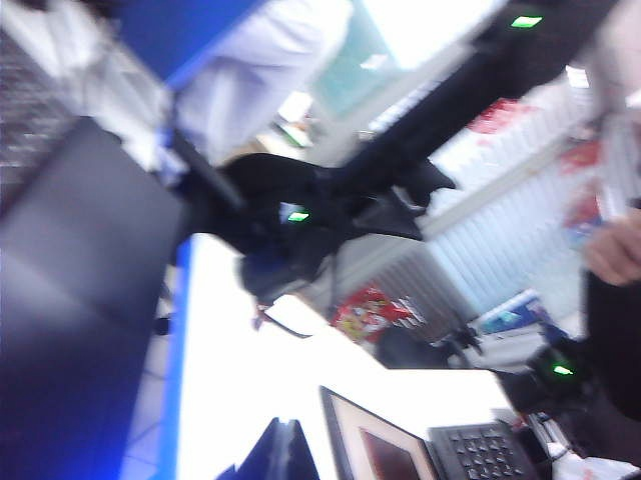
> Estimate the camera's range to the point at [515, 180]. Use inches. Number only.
110.0
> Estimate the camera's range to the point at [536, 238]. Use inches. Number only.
121.7
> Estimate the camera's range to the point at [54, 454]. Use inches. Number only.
6.6
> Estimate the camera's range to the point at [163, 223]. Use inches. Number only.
12.7
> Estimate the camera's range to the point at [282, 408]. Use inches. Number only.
17.0
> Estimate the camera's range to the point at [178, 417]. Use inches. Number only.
13.0
